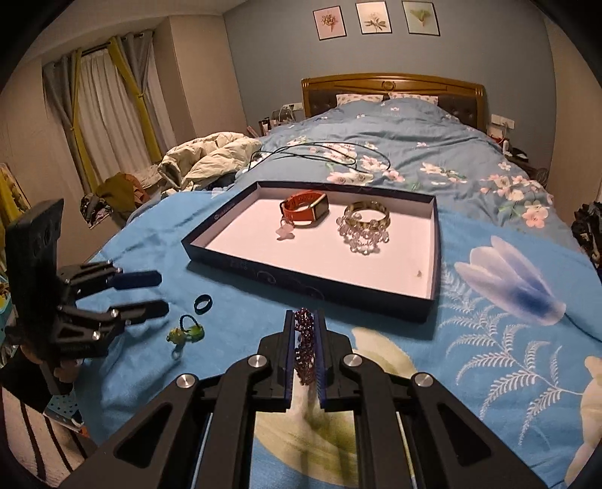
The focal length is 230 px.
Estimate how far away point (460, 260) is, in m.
0.216
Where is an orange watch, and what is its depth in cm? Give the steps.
Pixel: (318, 201)
Edges: (280, 206), (328, 206)
Span in the image = 328 - 280 = 48 px
True span ≈ 6.9 cm
Depth = focal length * true span / span in the image = 230 * 6.9 / 48 = 33.1 cm
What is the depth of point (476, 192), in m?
0.514
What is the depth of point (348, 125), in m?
1.011
